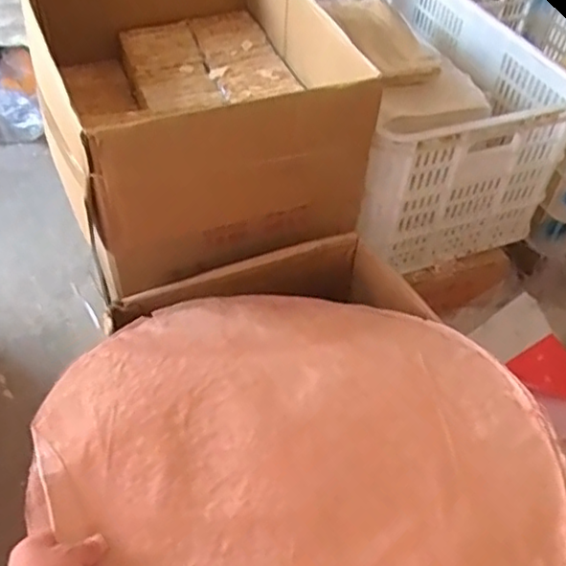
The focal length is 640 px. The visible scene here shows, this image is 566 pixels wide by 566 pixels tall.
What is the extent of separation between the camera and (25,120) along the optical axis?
6.378 ft

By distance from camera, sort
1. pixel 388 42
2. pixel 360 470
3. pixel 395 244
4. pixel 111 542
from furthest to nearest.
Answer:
pixel 388 42
pixel 395 244
pixel 360 470
pixel 111 542

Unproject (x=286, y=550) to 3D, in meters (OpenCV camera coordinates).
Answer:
(0.004, 0.243, 0.592)

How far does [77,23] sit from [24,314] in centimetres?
75.8

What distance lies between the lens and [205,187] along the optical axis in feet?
2.904

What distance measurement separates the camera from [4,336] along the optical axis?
1578mm

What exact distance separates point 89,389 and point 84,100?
0.609m

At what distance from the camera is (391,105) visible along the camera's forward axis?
120.1cm

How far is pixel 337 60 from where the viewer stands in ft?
3.476

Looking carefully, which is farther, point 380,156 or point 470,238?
point 470,238

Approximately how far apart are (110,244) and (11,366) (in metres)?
0.776

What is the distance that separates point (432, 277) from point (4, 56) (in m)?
1.440

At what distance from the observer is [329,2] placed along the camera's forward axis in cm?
135.9

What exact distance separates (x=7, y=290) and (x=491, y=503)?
138.5 cm

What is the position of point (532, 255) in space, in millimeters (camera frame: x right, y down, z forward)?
(531, -59, 1361)

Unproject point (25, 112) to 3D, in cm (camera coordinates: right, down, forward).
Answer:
(-77.9, -51.6, 193.9)

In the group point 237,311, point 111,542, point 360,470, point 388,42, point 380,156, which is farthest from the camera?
point 388,42

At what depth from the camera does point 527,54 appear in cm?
123.9

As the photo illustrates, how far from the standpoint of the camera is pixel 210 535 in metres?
0.596

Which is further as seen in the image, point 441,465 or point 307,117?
point 307,117

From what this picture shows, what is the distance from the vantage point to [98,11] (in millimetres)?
1133

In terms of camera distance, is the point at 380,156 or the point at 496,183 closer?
the point at 380,156

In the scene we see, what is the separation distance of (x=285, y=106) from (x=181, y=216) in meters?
0.217
